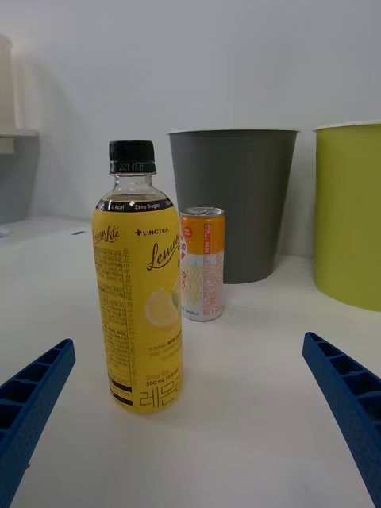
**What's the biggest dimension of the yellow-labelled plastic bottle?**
20.6 cm.

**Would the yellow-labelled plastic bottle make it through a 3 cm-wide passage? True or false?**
False.

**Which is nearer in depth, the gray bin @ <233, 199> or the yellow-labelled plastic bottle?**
The yellow-labelled plastic bottle.

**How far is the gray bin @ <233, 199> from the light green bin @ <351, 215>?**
15.3 cm.

